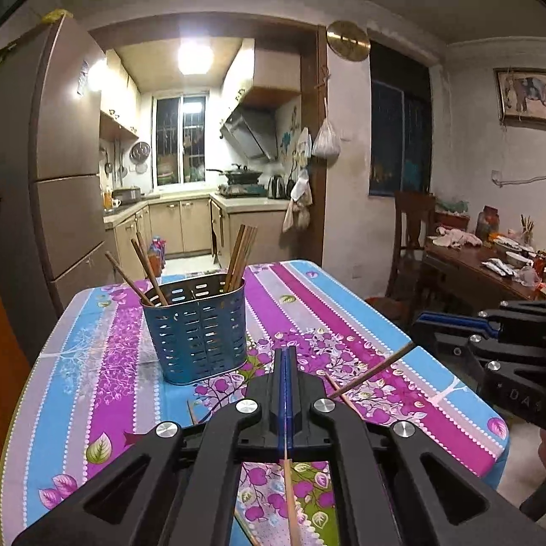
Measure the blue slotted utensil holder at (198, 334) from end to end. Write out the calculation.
True size ~ 15.7 cm
Edge pixels: (188, 278), (213, 376)
Size in pixels = sqrt((213 - 188)**2 + (376 - 278)**2) = 101 px
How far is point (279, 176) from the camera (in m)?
2.004
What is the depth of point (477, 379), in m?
0.098
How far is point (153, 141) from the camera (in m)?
2.812
